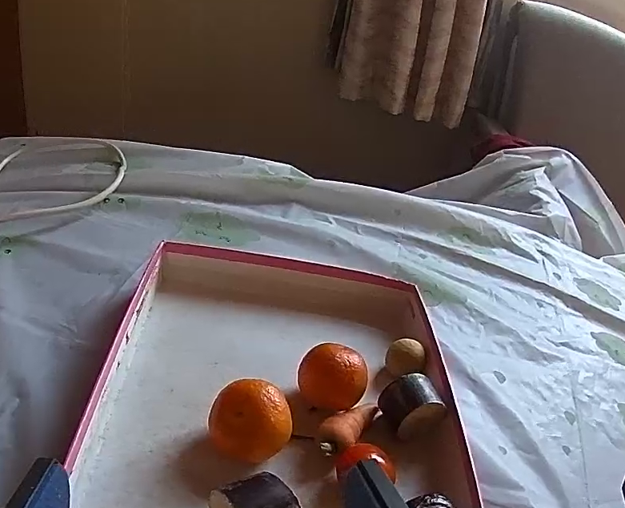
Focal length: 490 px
Give the depth of the spot at pixel [265, 87] relative to the camera.
[A] 135.0 centimeters
[B] 235.7 centimeters
[C] 77.3 centimeters
Answer: A
Am I right that the spot at pixel [136, 28] is closer to the camera than the spot at pixel [172, 255], or not?
[A] No
[B] Yes
Answer: A
So which is further, the spot at pixel [114, 419] or the spot at pixel [31, 504]?
[A] the spot at pixel [114, 419]
[B] the spot at pixel [31, 504]
Answer: A
If you measured straight from the spot at pixel [136, 28] to the spot at pixel [81, 221] with a ruler, what would you get?
[A] 240.2 centimeters
[B] 118.5 centimeters
Answer: B
Which is further off, the spot at pixel [81, 221] or the spot at pixel [434, 398]?
[A] the spot at pixel [81, 221]
[B] the spot at pixel [434, 398]
Answer: A
So how far is the spot at pixel [434, 398] from the spot at pixel [31, 504]?
[A] 21.5 centimeters
[B] 35.9 centimeters
Answer: A
